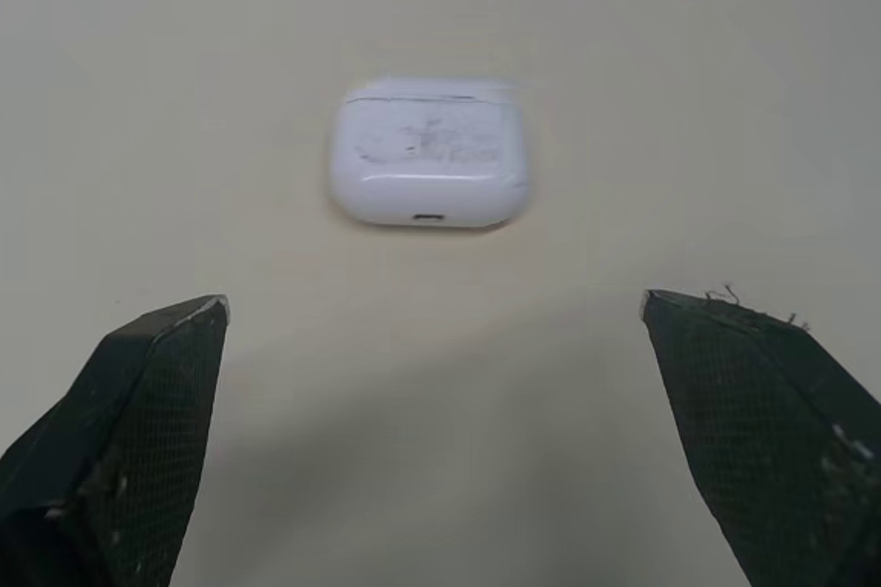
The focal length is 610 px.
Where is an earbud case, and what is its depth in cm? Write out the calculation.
Position in the image: (428, 172)
Edges: (330, 150), (526, 156)
Apparent span = √((526 − 330)² + (156 − 150)²) = 196 px
Real span ≈ 4.8 cm
Depth = focal length × real span ÷ apparent span = 610 × 4.8 ÷ 196 = 14.9 cm
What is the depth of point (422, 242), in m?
0.151
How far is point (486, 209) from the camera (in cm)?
14.3
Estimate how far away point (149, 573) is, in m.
0.067
